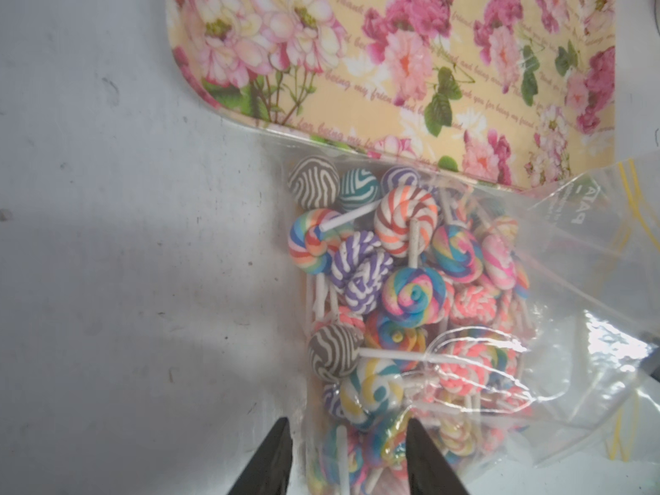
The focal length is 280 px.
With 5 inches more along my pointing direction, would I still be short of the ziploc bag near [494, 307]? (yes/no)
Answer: no
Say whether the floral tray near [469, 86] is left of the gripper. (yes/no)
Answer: no
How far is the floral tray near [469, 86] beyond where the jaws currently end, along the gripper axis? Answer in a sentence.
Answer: In the gripper's forward direction, the gap from the tips to the floral tray near [469, 86] measures 5 inches.
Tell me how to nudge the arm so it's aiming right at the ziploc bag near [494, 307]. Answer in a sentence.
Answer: The sideways and vertical offset from the gripper's axis to the ziploc bag near [494, 307] is 3 inches to the right and 0 inches up.
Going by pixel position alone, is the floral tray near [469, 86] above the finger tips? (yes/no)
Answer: Yes.
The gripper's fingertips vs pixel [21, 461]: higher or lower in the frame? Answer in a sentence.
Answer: The gripper's fingertips are higher in the frame.
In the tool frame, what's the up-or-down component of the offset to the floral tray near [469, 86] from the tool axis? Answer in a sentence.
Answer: In the end effector frame, the vertical misalignment between the approach axis and the floral tray near [469, 86] is 4 inches up.
